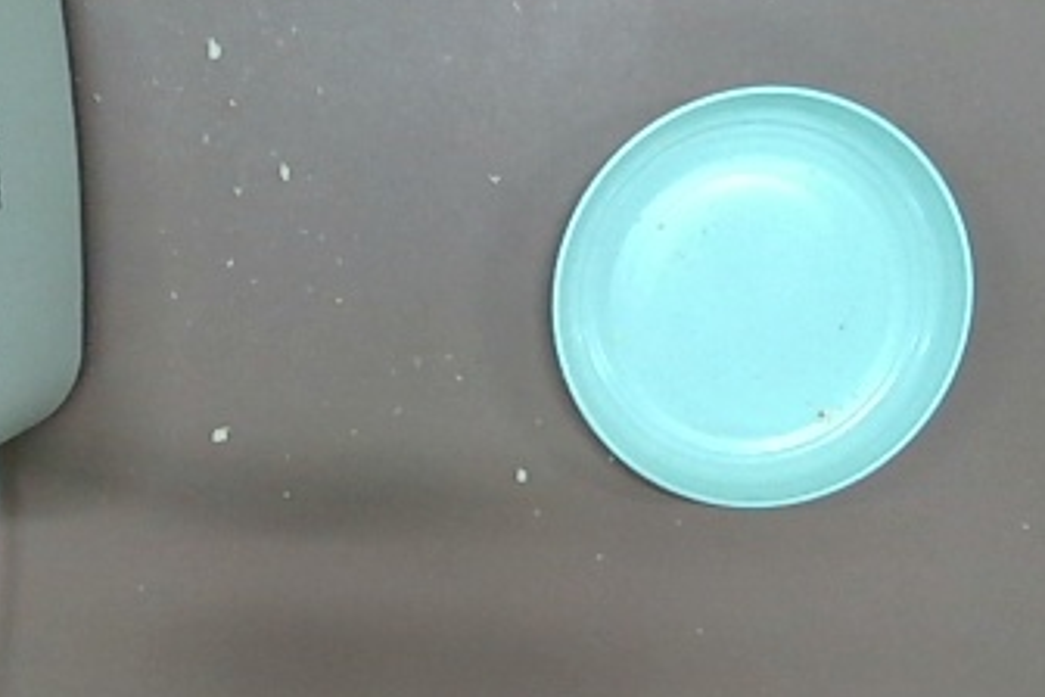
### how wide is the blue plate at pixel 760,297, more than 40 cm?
no

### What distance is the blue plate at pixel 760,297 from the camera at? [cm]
It's about 58.0 cm away.

